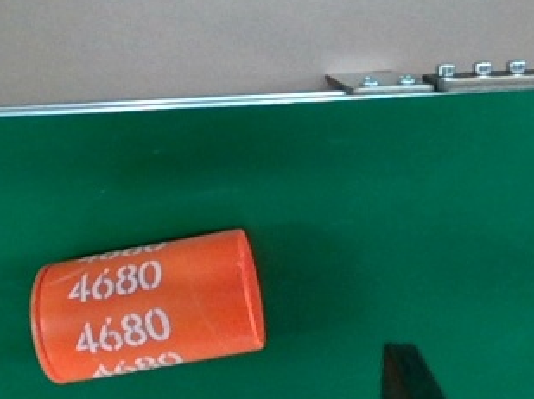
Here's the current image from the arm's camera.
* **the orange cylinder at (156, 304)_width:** 44 millimetres
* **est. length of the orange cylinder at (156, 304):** 82 millimetres
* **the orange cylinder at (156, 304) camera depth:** 235 millimetres
